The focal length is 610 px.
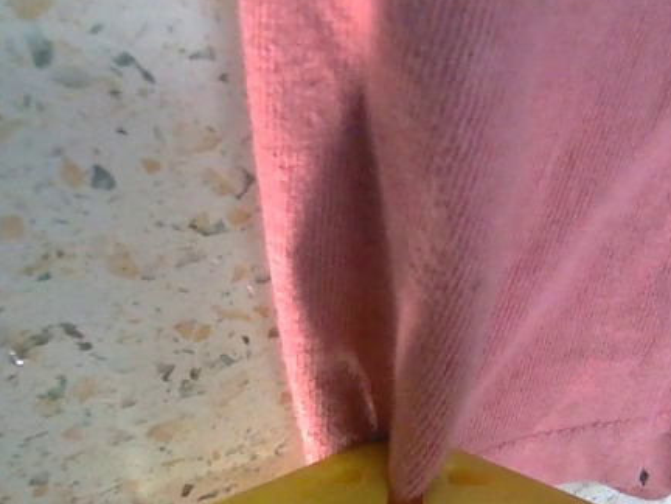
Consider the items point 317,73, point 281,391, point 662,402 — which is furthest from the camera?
point 662,402

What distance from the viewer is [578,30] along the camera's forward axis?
7.2cm

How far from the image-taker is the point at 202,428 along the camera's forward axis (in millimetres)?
79

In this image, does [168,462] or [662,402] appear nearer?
[168,462]

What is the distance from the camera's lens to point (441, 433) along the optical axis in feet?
0.250

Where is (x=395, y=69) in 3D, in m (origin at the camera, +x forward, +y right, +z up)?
(0.062, 0.006, 0.019)

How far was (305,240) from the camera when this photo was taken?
0.229 feet

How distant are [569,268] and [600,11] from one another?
0.125ft

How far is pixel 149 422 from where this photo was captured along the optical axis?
76 mm

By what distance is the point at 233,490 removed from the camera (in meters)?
0.087

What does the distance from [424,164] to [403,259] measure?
1.2 cm

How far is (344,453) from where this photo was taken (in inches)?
3.33

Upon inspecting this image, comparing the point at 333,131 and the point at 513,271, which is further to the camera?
the point at 513,271

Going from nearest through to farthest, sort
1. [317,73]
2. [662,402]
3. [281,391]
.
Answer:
1. [317,73]
2. [281,391]
3. [662,402]

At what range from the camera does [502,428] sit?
10.6 centimetres

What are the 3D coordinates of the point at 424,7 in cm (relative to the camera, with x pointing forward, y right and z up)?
(5.8, 0.9, 2.4)

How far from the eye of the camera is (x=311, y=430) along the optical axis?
0.084m

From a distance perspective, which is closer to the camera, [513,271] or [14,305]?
[14,305]

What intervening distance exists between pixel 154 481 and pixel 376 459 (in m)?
0.029

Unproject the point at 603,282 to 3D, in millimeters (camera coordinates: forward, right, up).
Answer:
(99, 46, -5)

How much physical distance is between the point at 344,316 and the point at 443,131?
0.087 ft

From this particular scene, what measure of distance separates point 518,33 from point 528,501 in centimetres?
5.3

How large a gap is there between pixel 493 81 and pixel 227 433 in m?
0.055
